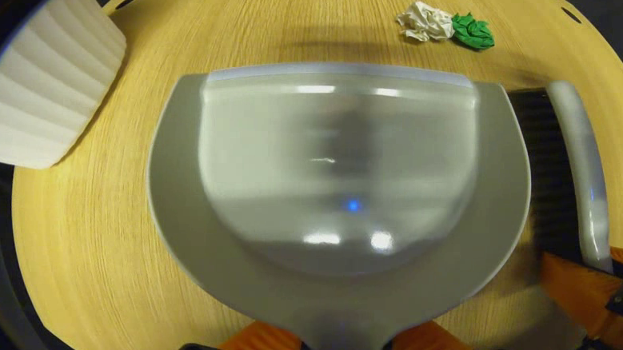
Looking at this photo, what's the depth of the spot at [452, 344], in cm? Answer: 7 centimetres
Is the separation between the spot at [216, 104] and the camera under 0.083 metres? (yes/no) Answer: No
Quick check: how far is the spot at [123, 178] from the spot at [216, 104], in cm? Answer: 17 centimetres
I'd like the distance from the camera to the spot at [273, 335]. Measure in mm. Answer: 88 millimetres
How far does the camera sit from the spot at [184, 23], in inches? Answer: 11 inches
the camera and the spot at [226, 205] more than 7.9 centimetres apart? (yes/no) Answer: Yes
